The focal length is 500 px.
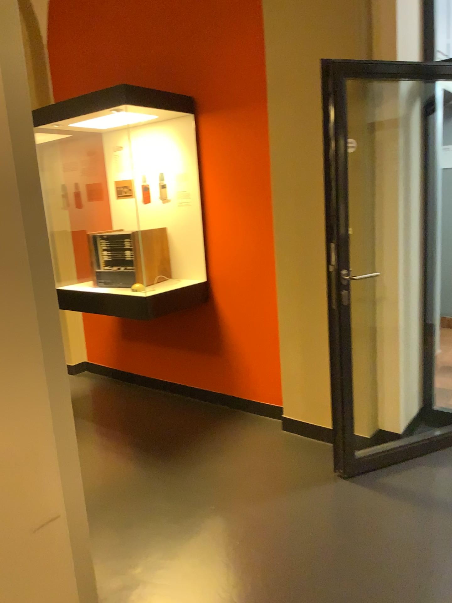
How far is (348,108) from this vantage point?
248 centimetres

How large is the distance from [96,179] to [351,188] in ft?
7.26

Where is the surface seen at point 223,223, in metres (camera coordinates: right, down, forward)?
(-0.01, -0.47, 3.28)

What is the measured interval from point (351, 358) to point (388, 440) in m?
0.57

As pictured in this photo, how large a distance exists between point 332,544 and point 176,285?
1.75m

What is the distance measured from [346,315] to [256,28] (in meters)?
1.71

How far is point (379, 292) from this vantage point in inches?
107

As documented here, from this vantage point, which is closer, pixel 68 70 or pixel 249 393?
pixel 249 393

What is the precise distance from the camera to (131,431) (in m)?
3.24

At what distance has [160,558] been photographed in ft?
6.76

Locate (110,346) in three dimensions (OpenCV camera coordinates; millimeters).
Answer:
(-975, 438, 4262)

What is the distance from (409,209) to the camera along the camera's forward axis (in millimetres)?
2732

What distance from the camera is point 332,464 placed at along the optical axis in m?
2.63

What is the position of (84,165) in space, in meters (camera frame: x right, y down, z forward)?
(-1.14, -1.05, 4.05)

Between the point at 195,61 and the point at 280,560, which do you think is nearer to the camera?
the point at 280,560

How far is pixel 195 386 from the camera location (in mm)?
3715

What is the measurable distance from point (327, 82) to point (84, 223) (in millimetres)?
2520

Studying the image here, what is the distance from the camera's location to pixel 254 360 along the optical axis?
3338mm

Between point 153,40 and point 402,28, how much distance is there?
167 centimetres

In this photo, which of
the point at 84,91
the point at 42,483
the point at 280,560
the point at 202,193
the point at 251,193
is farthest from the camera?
the point at 84,91

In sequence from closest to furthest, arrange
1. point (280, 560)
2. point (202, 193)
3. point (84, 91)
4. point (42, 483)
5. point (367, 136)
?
1. point (42, 483)
2. point (280, 560)
3. point (367, 136)
4. point (202, 193)
5. point (84, 91)

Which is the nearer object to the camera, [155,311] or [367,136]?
[367,136]

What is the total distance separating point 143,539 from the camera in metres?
2.18
